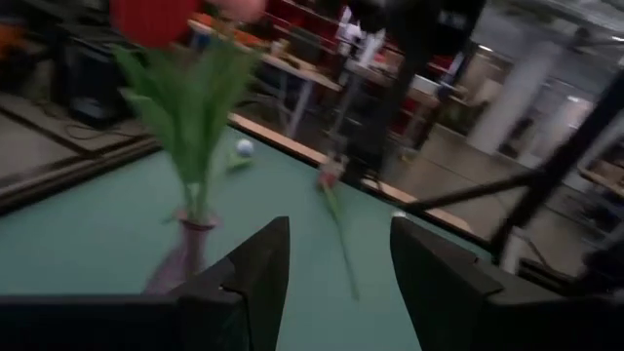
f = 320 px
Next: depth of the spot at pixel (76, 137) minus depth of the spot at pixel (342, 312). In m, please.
1.60
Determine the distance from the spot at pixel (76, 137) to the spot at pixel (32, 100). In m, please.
0.55
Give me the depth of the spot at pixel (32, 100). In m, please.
2.20
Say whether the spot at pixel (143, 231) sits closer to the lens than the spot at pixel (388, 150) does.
yes
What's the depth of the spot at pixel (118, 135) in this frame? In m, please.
2.23
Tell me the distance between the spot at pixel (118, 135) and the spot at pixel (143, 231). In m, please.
2.19
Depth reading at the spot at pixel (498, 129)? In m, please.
4.78
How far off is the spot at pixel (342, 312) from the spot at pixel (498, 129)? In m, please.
5.24
